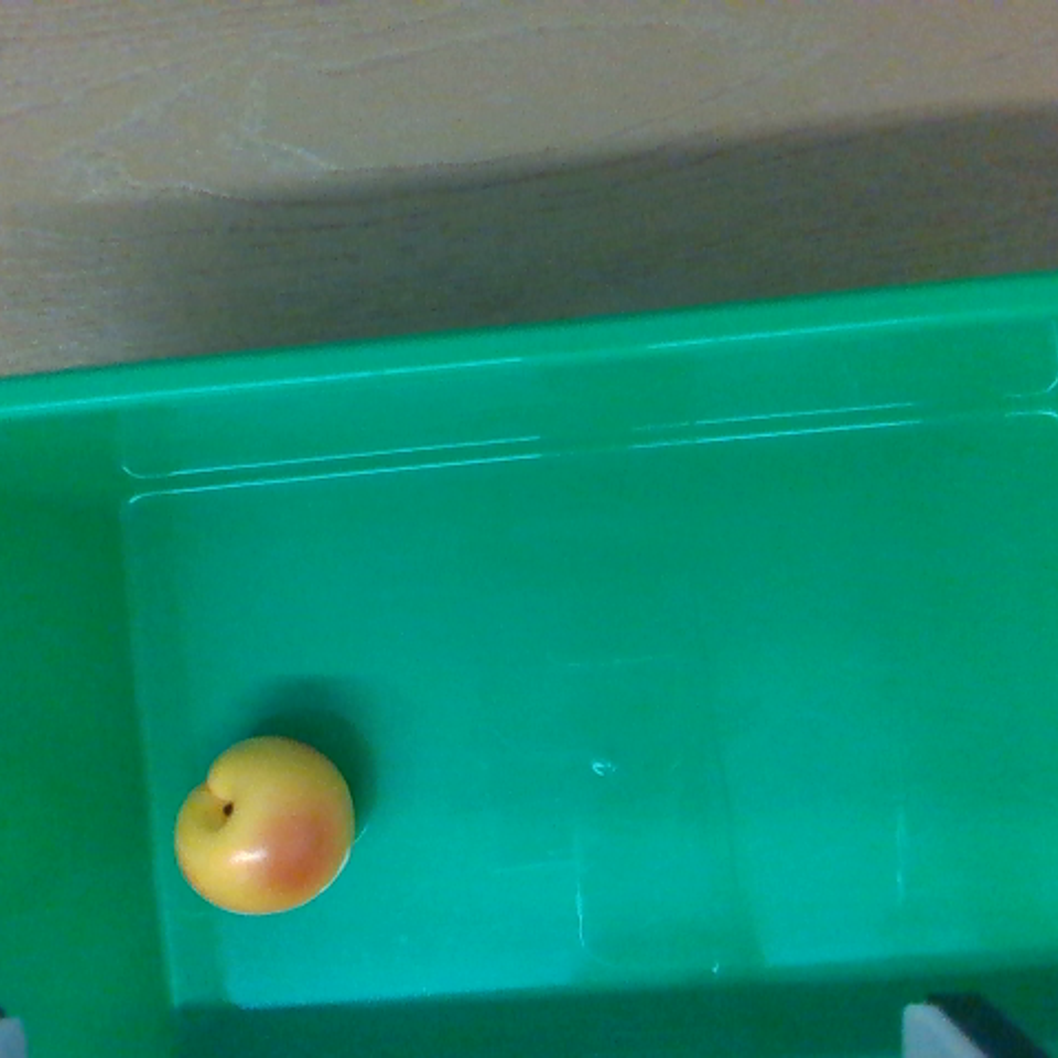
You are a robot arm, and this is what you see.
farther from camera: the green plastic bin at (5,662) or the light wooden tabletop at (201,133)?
The light wooden tabletop.

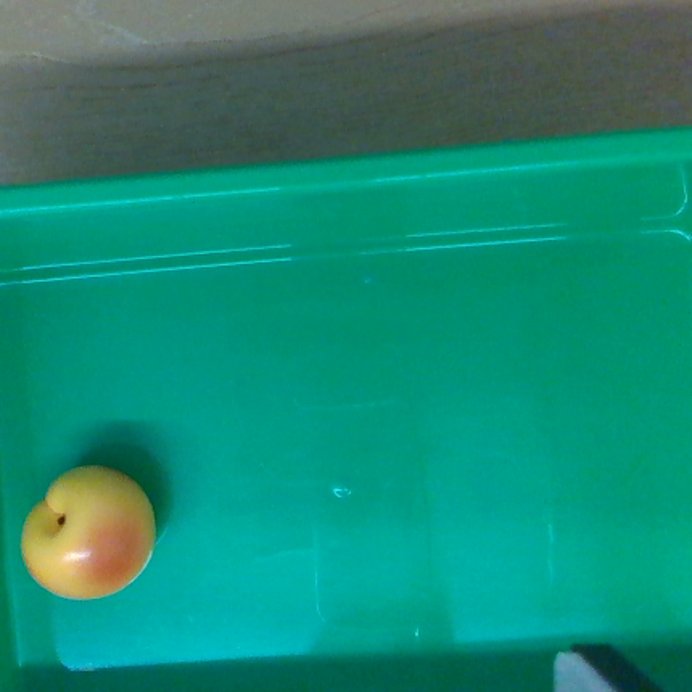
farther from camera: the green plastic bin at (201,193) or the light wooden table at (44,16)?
The light wooden table.

